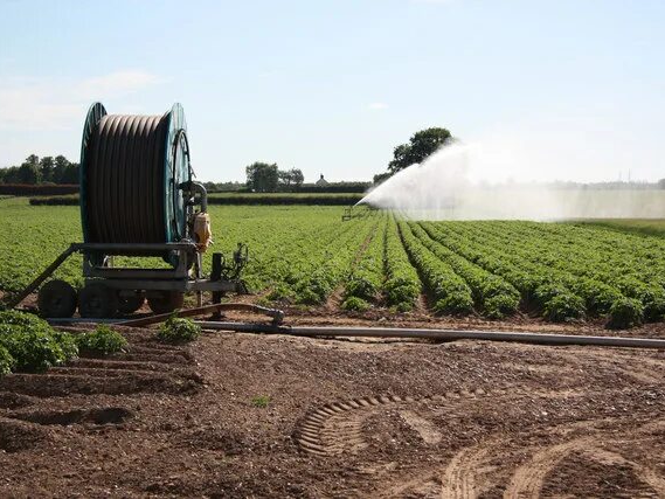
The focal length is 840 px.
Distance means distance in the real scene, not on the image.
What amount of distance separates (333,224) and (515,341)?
49147 mm

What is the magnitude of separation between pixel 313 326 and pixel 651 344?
5.79 metres

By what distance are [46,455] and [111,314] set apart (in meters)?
8.16

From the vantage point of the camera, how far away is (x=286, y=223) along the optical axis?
209 ft

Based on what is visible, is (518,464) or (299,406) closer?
(518,464)

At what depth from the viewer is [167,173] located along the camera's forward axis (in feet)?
50.8

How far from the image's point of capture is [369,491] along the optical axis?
7015mm

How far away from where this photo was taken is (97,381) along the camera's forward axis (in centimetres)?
979

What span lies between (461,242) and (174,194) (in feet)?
76.5

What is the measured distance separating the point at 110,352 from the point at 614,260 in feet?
66.7

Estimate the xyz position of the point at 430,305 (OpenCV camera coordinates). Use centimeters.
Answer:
(231, 132, 1965)

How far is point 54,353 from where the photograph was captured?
405 inches

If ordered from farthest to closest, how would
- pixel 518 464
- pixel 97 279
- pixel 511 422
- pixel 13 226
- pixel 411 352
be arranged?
pixel 13 226 → pixel 97 279 → pixel 411 352 → pixel 511 422 → pixel 518 464

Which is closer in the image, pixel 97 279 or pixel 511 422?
pixel 511 422

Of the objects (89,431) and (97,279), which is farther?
(97,279)

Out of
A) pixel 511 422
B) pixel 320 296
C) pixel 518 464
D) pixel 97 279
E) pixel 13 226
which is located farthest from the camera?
pixel 13 226

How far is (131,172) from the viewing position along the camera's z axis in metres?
15.4

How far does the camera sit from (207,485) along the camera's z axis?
7.04 meters

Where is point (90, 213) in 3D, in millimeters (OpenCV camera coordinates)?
(-4562, -683, 15784)

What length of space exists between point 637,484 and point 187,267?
10225 mm

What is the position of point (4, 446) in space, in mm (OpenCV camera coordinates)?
(-3112, 1872, 7932)

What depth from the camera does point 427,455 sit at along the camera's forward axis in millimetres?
7988

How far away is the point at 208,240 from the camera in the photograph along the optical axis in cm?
1605
